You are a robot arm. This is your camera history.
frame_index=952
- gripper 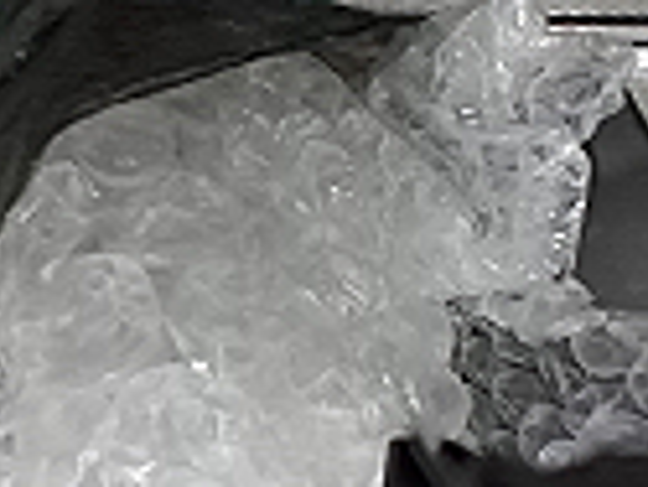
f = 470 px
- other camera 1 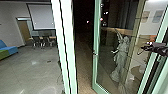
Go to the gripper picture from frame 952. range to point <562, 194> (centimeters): 19.3
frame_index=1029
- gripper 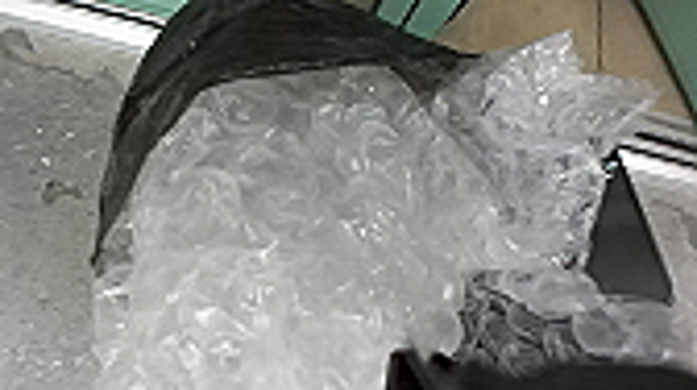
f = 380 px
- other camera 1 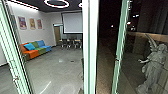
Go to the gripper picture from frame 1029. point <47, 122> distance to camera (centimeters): 61.3
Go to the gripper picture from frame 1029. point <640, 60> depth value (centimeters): 104.0
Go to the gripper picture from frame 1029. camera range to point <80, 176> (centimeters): 61.2
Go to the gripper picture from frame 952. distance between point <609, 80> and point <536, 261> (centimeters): 7.7
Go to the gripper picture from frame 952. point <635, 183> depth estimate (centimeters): 50.3
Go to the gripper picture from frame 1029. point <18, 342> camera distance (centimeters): 50.5
